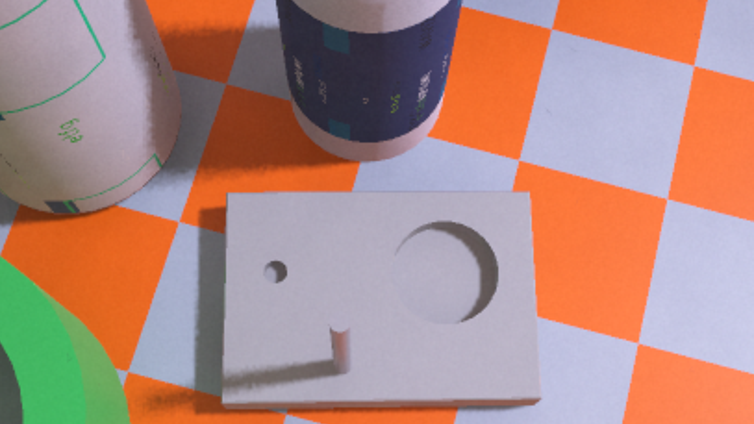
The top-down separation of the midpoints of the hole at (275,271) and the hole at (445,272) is 5.0 cm.
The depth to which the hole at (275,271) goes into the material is 0.4 cm.
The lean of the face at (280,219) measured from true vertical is 90 deg.
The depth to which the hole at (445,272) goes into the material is 0.6 cm.
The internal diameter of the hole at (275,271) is 0.7 cm.
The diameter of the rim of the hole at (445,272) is 3.2 cm.
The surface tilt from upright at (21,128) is 0 deg.
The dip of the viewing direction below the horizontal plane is 70 deg.
